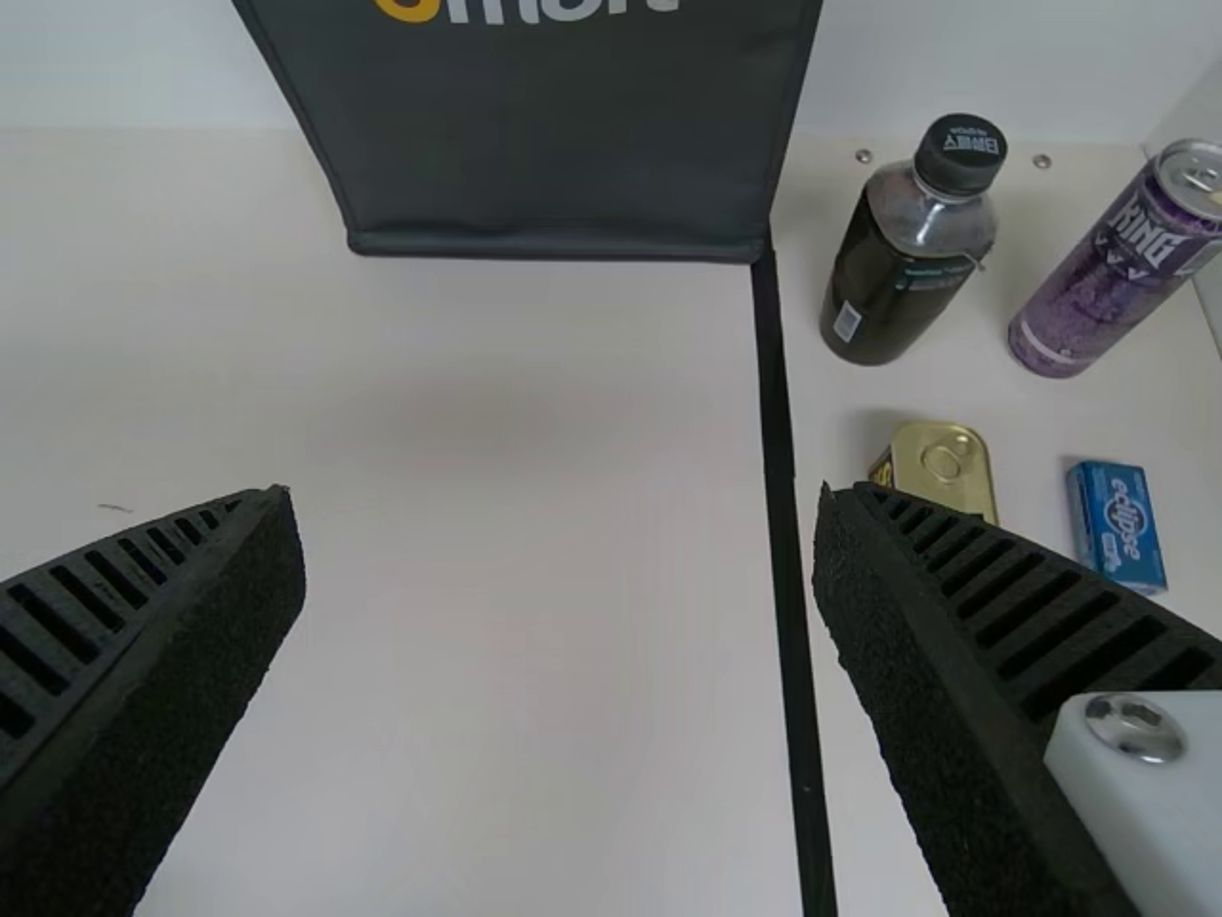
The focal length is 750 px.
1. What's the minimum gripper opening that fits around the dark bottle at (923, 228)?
About 7.3 centimeters.
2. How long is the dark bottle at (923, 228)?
16.3 centimeters, roughly.
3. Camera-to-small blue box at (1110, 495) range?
44.9 centimeters or so.
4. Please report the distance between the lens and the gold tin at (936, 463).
The camera is 42.5 centimeters from the gold tin at (936, 463).
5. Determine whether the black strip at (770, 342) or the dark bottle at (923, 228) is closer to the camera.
The dark bottle sits closer.
